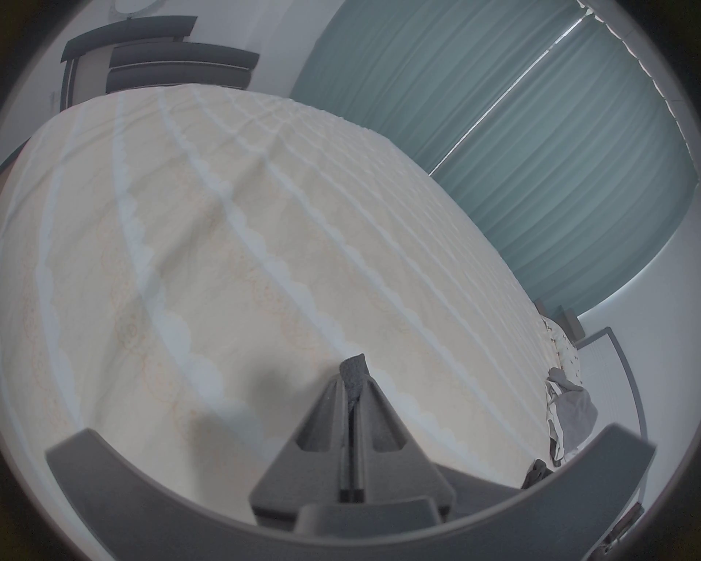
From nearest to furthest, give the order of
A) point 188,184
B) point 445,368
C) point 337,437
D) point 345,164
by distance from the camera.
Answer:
point 337,437, point 188,184, point 445,368, point 345,164

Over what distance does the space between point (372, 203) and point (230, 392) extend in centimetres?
28.1

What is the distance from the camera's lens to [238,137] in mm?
197

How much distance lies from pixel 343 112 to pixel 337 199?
5.664ft

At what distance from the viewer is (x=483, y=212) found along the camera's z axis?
3.755ft

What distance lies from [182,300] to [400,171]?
0.628m

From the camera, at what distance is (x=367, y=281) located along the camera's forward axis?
0.177 metres

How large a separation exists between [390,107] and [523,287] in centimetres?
175.4

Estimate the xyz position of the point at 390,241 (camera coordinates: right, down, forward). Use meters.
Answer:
(0.053, -0.052, 0.242)

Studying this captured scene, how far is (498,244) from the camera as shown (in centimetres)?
117.6

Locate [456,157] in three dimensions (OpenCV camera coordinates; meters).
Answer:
(0.747, -0.861, 1.068)

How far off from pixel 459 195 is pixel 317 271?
57.08 inches

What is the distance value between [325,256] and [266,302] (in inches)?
2.71

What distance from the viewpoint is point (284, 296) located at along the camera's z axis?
124 millimetres

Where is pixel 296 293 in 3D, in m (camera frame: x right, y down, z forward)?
(-0.037, 0.009, 0.130)

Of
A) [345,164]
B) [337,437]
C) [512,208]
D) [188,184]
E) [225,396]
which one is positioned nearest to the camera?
[337,437]

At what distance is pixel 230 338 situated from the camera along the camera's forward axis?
92 millimetres

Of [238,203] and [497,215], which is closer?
[238,203]

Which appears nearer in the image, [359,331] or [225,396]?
[225,396]

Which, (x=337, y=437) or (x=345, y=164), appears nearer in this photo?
(x=337, y=437)

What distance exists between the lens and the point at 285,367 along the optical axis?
10.0cm

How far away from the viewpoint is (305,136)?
312 millimetres

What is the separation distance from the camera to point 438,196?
0.665 m
